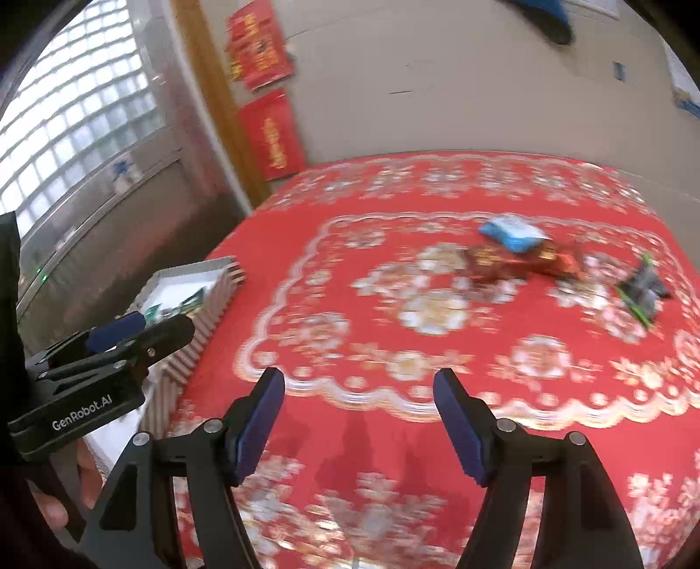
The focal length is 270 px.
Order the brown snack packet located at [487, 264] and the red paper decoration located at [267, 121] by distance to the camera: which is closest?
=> the brown snack packet
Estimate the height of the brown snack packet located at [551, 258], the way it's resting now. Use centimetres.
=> 3.0 centimeters
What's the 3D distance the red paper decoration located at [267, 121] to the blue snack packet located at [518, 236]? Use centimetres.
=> 70.9 centimeters
